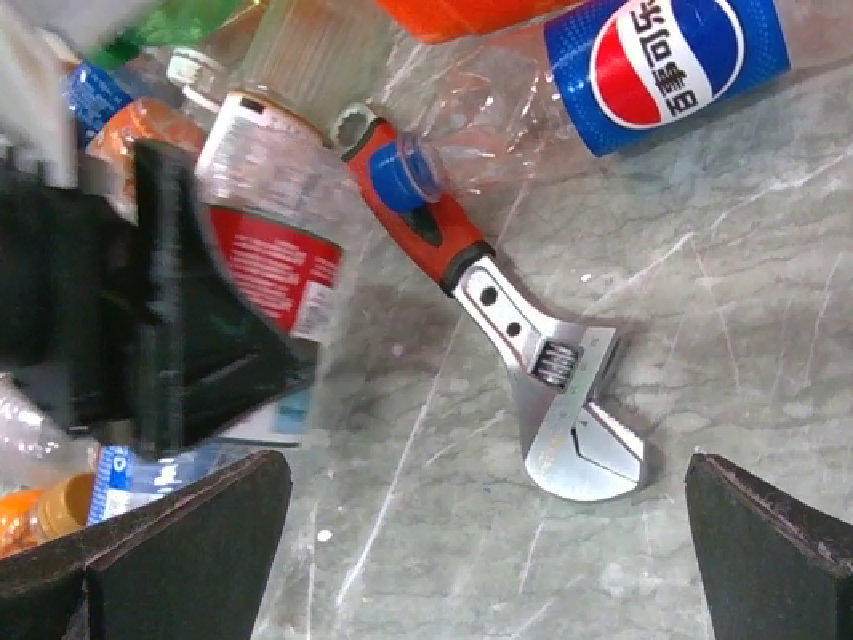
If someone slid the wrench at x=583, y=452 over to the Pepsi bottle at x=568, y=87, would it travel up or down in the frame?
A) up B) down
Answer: A
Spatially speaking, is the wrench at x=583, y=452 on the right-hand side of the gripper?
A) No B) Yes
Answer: B
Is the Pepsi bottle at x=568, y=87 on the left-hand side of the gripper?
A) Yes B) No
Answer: B
